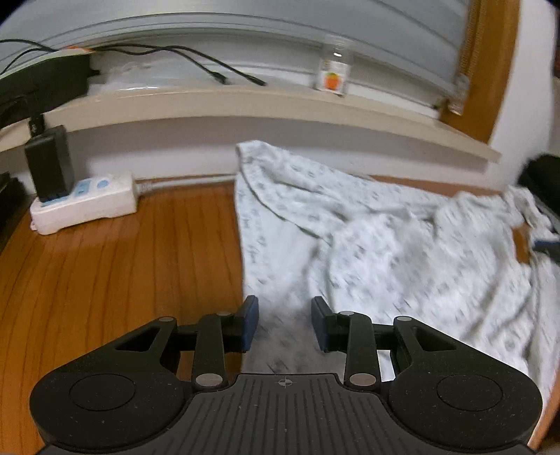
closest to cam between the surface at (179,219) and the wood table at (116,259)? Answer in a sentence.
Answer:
It's the wood table at (116,259).
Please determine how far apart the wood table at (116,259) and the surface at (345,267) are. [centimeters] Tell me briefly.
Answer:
18.4 cm or so.
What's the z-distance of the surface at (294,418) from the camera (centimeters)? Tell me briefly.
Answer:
About 4.6 cm from the camera.
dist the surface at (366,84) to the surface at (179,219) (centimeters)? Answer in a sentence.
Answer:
I get 37.1 cm.
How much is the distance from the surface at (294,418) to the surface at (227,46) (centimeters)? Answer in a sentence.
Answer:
It comes to 37.4 cm.
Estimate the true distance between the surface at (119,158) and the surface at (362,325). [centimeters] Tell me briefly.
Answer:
Straight line: 29.7 cm.
